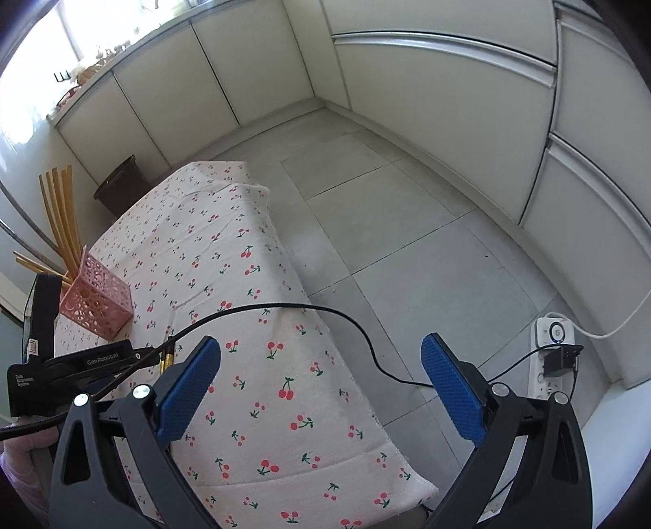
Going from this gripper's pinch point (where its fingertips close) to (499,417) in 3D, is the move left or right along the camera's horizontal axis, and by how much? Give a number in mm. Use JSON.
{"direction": "right", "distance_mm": 50}

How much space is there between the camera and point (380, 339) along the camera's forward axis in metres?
0.43

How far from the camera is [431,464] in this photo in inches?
11.24

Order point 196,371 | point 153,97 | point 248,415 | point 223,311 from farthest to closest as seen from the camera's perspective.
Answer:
1. point 153,97
2. point 223,311
3. point 248,415
4. point 196,371

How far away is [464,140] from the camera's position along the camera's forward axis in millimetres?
408

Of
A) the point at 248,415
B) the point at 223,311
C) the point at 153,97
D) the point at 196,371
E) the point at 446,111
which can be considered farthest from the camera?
the point at 153,97

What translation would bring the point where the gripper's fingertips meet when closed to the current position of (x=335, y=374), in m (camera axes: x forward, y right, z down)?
(0.050, 0.010, 0.044)

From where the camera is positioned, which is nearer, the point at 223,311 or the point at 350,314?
the point at 223,311

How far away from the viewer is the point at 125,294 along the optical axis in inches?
10.88

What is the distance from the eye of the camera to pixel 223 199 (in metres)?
0.35

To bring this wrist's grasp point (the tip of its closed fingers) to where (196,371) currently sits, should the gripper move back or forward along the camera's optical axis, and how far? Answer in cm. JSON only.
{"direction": "back", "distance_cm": 4.6}

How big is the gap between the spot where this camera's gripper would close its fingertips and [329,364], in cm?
6.8

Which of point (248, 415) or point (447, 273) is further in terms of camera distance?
point (447, 273)

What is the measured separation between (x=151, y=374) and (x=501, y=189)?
625 millimetres

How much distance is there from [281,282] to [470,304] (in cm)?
37.2

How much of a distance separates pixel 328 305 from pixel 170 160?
108.6cm

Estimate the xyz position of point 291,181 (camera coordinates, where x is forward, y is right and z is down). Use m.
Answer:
(0.779, -0.097, -0.286)

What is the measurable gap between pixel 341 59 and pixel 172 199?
0.70 metres

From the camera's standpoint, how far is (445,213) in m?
0.55

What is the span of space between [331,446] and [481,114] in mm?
520

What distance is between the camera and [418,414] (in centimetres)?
34.1

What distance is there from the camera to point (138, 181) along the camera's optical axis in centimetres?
79.7

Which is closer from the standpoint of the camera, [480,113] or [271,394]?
[271,394]

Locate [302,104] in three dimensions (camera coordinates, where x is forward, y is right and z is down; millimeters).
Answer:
(1063, -93, -825)

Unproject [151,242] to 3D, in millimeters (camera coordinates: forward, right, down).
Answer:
(332, -271, -42)

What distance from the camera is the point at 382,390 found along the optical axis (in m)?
0.38

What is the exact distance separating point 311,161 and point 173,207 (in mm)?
569
